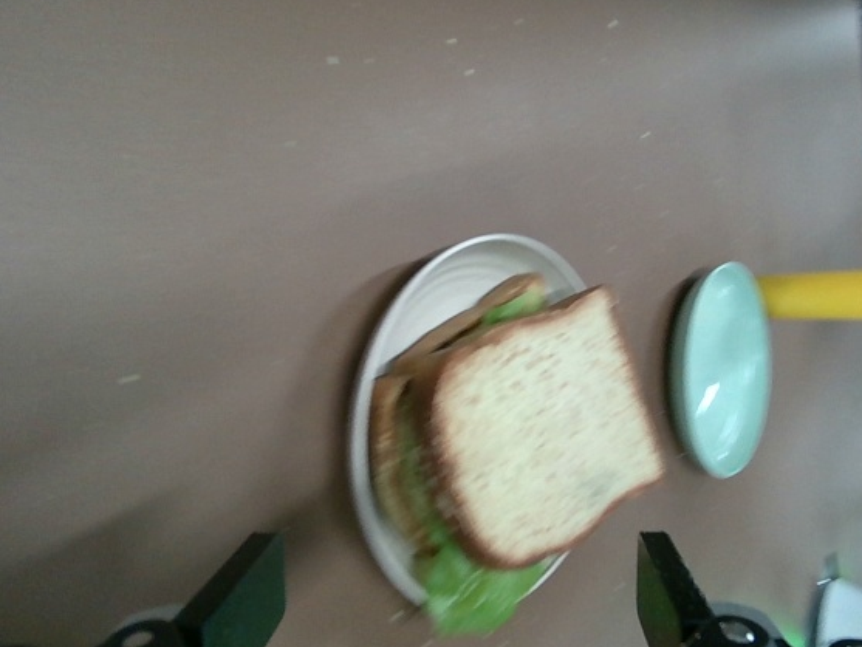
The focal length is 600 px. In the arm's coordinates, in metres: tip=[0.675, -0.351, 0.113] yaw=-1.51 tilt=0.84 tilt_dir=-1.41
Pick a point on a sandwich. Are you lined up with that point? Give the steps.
Sandwich: pixel (519, 443)
Spot straight below the gripper: (252, 468)
Offset right in the image ~ 0.095 m
Offset up in the image ~ 0.002 m
Image right, in the arm's axes = (cos(yaw), sin(yaw)) = (cos(-1.51), sin(-1.51)) = (0.061, -0.998)
Image up, in the arm's axes = (-sin(yaw), cos(yaw)) = (0.998, 0.061)
Move = offset right * image right + offset up * image up = 0.095 * (0.061, -0.998) + 0.002 * (0.998, 0.061) = (0.008, -0.095) m
Goal = tip + move = (0.675, -0.351) + (0.008, -0.095) = (0.683, -0.446) m
Length of the move = sqrt(0.008**2 + (-0.095)**2) = 0.095 m
Lined up (within 0.02 m)? 0.095 >= 0.02, so no
